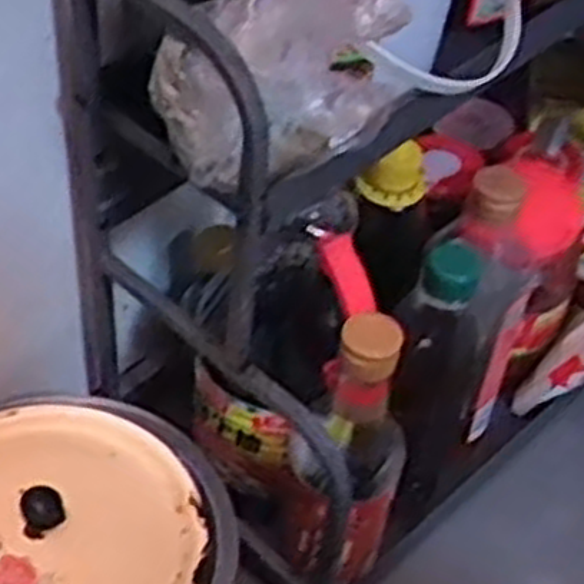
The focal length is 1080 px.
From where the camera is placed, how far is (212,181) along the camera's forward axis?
1.721ft

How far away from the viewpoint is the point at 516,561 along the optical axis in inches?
31.56

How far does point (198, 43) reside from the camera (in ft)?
1.574

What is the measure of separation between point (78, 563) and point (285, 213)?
229mm

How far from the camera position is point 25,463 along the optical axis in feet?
2.077

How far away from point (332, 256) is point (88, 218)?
0.476 feet

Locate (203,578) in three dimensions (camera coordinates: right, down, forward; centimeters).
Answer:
(-4.9, 16.2, 60.0)

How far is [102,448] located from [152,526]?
0.204ft

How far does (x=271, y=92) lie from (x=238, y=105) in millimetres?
24

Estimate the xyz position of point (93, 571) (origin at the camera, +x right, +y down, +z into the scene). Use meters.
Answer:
(-0.110, 0.156, 0.588)

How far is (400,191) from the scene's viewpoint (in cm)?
67.4

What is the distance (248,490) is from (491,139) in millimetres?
344

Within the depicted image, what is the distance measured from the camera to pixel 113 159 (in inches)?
23.31

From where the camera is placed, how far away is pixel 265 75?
48.9 centimetres

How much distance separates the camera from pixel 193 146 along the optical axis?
509 millimetres

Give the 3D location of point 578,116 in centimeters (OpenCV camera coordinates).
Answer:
(21.5, -13.2, 86.4)

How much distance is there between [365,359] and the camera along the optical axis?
56.5 centimetres
